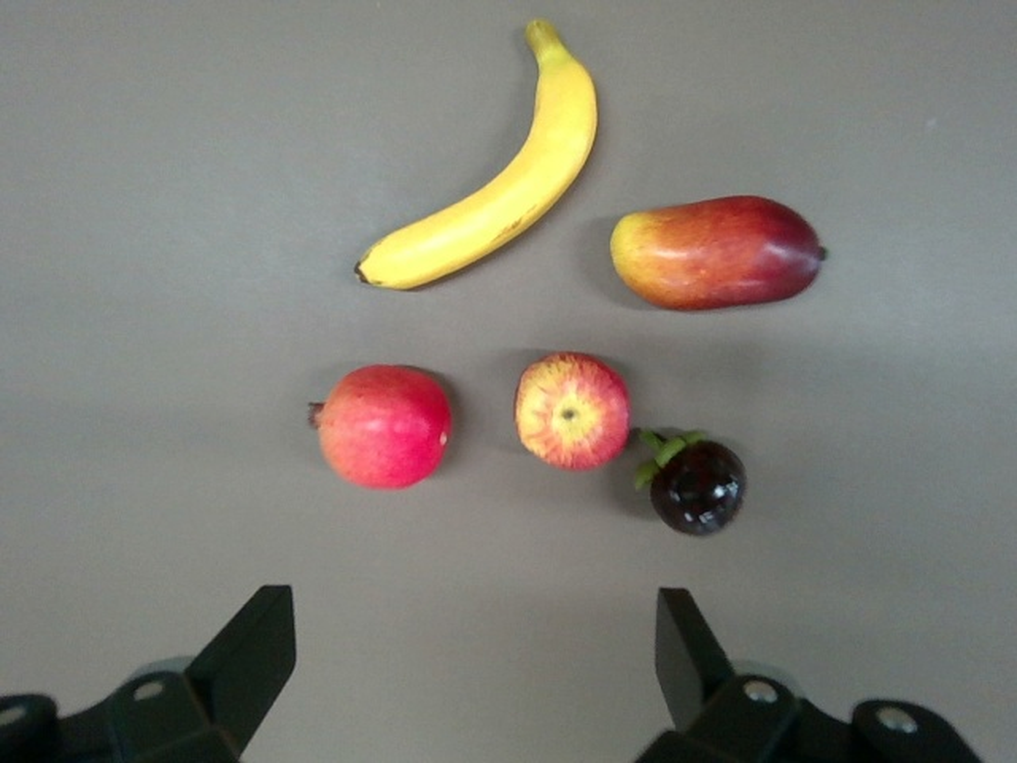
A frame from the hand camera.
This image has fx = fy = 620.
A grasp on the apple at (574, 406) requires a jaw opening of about 6.5 cm.
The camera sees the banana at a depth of 36.4 cm.
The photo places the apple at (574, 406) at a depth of 35.1 cm.
